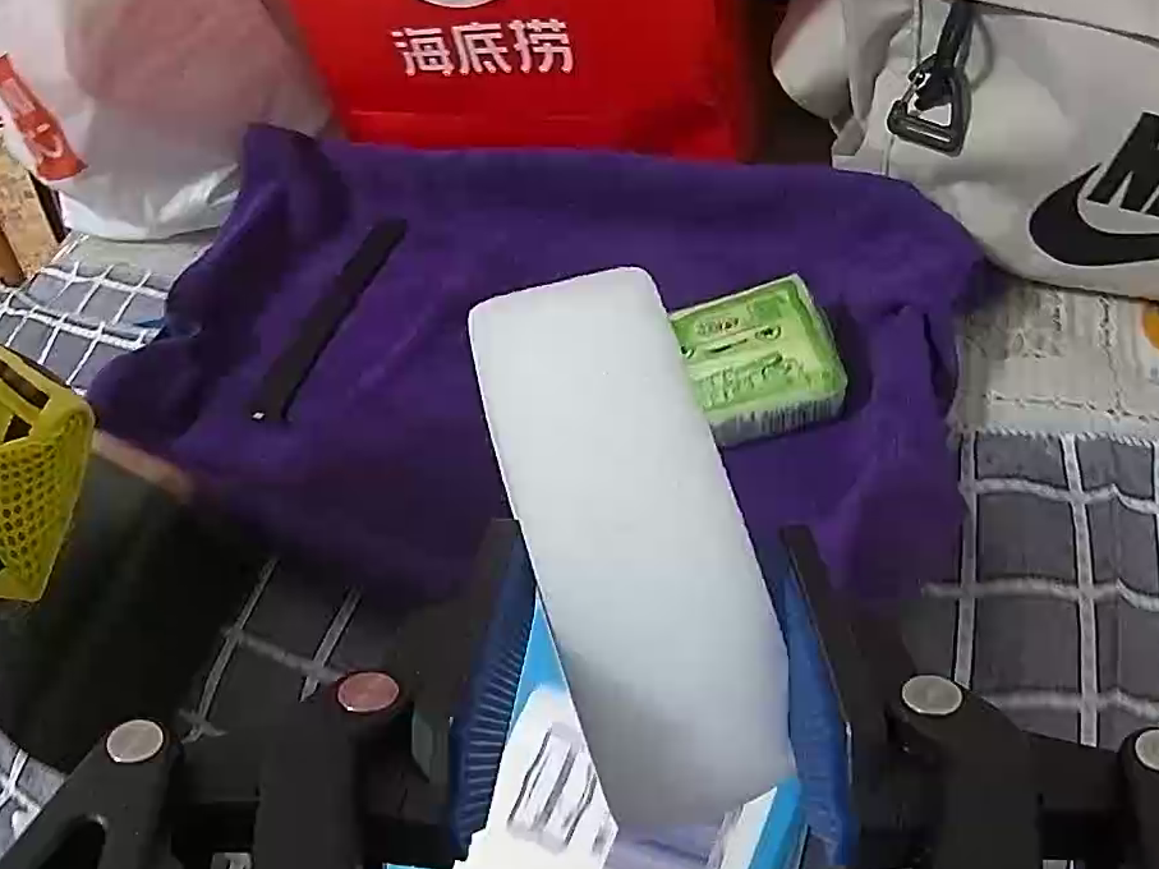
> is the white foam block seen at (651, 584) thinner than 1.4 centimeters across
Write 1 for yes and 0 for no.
0
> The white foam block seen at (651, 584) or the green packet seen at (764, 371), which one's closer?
The white foam block
